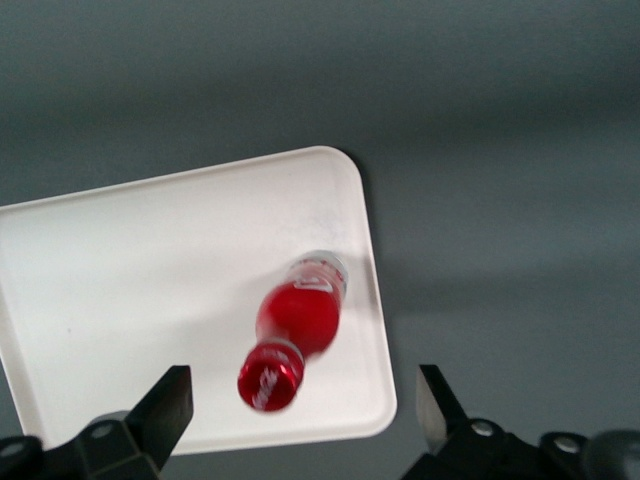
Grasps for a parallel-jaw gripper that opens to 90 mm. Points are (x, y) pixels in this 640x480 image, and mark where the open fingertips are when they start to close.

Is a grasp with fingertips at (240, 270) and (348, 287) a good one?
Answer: No

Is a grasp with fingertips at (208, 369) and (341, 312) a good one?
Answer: Yes

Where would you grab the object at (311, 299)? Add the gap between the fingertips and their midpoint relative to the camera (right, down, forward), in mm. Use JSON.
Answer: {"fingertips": [[239, 324], [331, 362]], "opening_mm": 50, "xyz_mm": [-20, 52, 195]}

